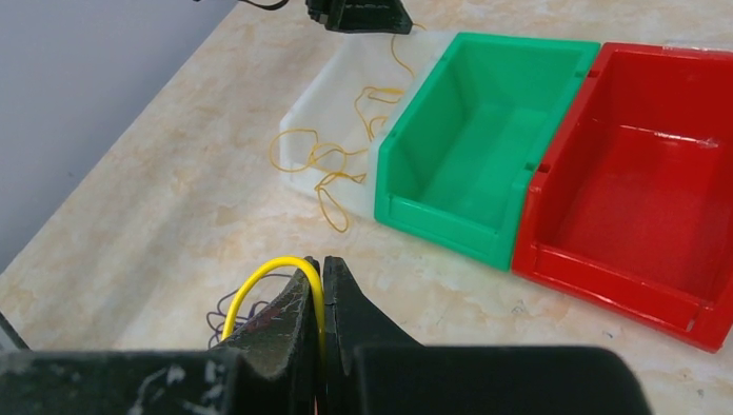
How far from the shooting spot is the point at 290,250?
1.475 ft

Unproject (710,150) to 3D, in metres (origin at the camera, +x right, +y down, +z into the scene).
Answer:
(0.258, -0.043, 0.355)

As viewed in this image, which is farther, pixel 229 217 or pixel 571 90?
pixel 229 217

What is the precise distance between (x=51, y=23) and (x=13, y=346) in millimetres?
450

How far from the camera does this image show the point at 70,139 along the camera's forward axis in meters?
0.686

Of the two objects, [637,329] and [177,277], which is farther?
[177,277]

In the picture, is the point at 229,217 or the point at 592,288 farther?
the point at 229,217

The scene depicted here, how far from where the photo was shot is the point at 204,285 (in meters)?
0.464

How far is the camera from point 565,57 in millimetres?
364

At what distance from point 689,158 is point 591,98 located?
100 millimetres

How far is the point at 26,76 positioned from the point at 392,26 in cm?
55.2

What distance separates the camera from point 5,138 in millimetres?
618

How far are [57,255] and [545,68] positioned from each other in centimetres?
63.0

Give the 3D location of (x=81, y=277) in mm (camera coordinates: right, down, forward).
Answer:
(-356, 88, 545)

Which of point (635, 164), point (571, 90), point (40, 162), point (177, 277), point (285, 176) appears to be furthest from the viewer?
point (40, 162)

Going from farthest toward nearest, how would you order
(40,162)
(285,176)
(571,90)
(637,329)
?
1. (40,162)
2. (285,176)
3. (571,90)
4. (637,329)

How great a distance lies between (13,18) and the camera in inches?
23.19

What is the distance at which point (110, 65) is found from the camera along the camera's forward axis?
0.706 metres

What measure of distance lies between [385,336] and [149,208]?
1.860 ft

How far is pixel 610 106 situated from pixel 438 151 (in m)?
0.141

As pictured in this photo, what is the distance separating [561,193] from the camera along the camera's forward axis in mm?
334

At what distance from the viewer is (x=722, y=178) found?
1.108 ft

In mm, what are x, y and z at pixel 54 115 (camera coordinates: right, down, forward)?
(-477, -141, 659)
